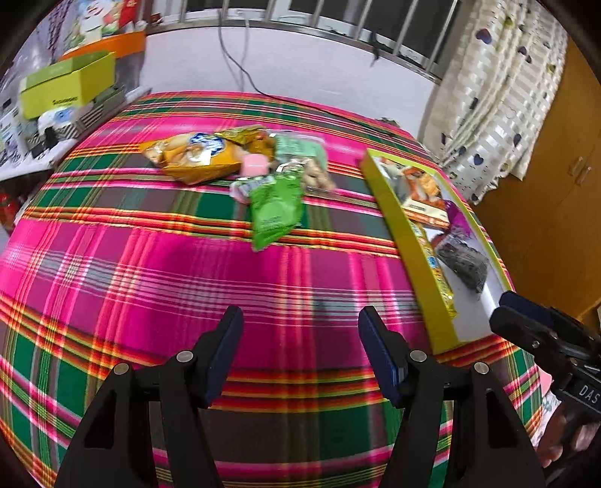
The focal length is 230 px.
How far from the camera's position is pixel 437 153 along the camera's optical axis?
67.5 centimetres

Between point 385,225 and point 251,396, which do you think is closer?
point 251,396

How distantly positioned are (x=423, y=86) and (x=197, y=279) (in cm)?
89.4

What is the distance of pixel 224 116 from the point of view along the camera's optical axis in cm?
35.4

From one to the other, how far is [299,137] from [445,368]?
25.7cm

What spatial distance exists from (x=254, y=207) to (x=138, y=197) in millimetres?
136

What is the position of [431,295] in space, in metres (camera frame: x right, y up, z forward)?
(0.116, -0.038, 0.178)

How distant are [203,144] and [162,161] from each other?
0.162 feet

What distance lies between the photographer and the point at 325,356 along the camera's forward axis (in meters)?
0.152

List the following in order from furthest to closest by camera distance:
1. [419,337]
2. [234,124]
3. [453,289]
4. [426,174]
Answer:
[234,124] → [426,174] → [453,289] → [419,337]

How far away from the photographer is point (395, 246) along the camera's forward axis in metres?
0.236

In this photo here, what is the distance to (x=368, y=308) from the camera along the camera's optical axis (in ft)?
0.358

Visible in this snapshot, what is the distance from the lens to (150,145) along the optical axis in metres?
0.193

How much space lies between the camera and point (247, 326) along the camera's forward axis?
153 mm

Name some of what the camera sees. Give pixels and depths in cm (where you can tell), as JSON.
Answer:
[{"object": "clear nut bag", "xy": [311, 169]}, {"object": "green packet", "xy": [275, 210], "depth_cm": 18.6}, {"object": "wooden cabinet", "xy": [556, 179]}, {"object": "orange chip bag", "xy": [191, 155], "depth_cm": 18.6}]

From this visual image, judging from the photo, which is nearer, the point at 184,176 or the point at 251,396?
the point at 251,396

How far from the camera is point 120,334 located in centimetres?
12.1

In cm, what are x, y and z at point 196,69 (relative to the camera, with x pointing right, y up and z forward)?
(-32.7, 58.6, 51.1)
